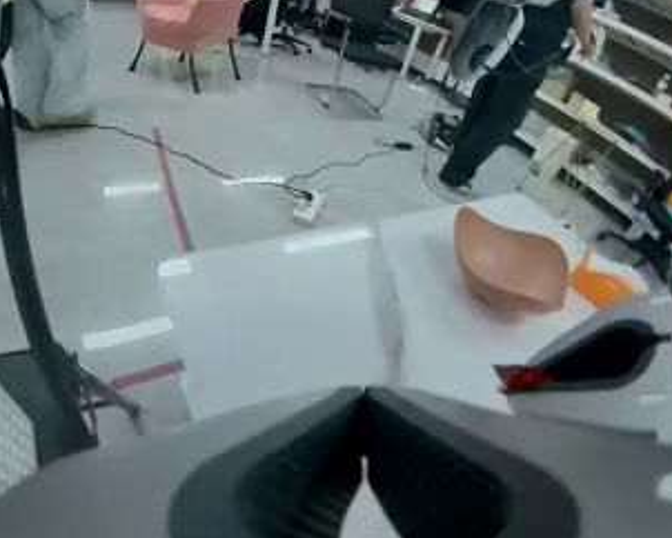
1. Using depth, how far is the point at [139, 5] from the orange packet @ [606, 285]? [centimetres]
261.5 cm
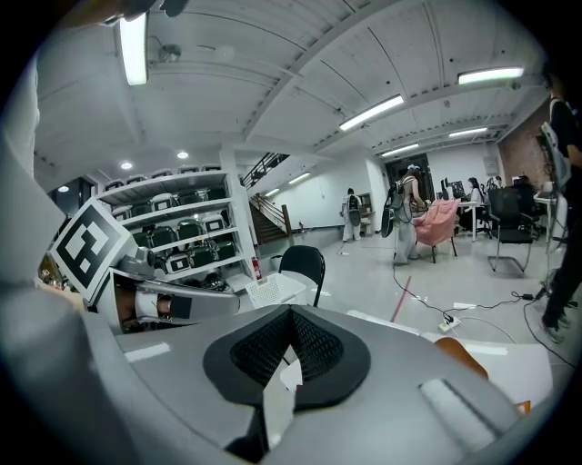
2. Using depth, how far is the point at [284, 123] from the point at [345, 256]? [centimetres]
297.6 cm
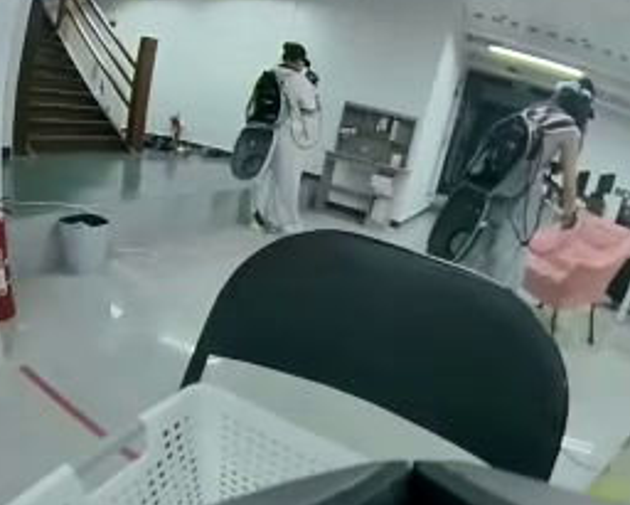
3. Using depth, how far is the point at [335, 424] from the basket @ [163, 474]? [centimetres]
19.6 cm
